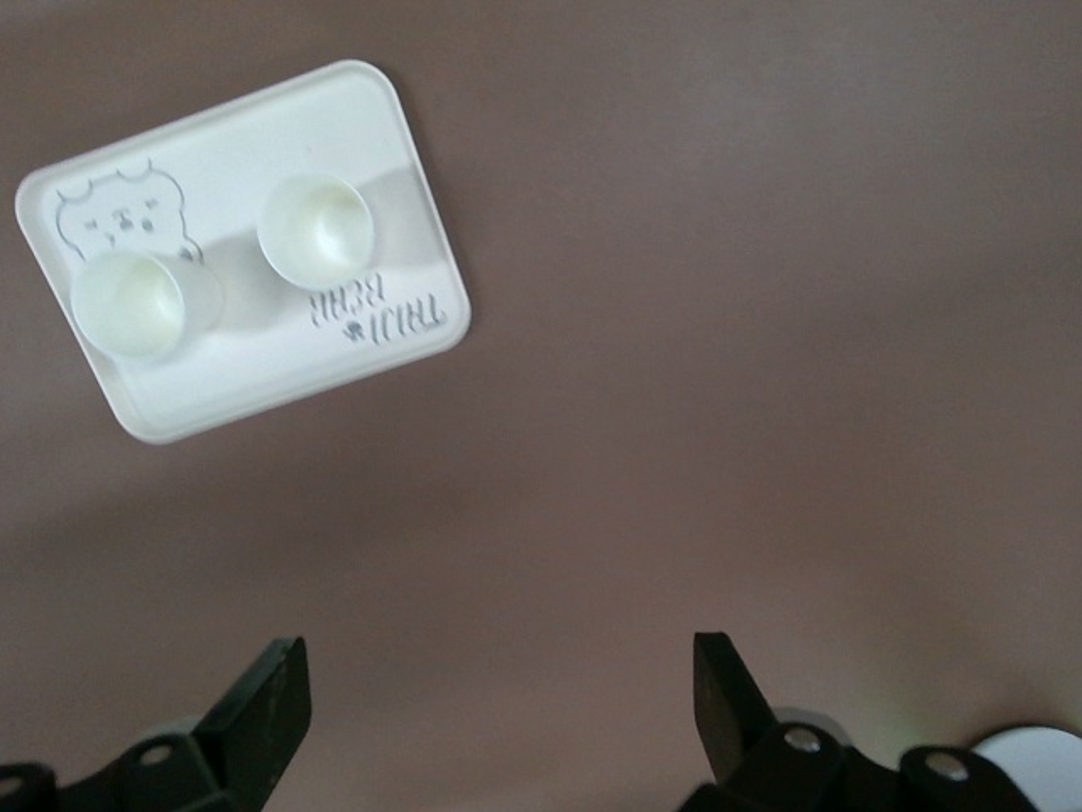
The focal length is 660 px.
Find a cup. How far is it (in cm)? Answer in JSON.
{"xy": [316, 227], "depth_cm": 50.8}
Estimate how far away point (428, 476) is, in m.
0.56
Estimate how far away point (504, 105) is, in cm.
48.9
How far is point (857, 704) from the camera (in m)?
0.62
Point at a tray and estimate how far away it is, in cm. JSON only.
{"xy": [178, 190], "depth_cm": 50.2}
